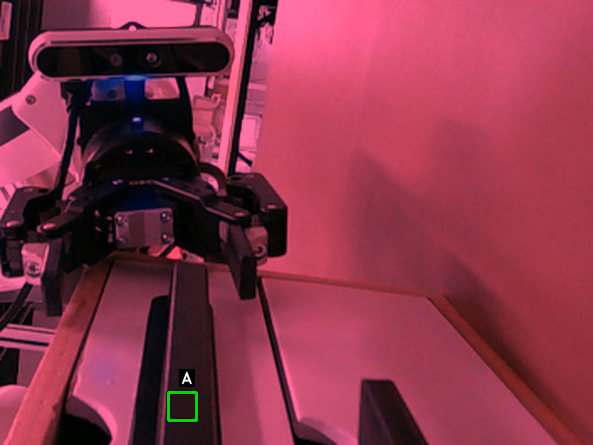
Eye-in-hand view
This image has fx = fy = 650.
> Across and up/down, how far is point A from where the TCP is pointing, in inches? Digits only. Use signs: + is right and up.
+0.1, -0.3
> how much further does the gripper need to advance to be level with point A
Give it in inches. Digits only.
0.3
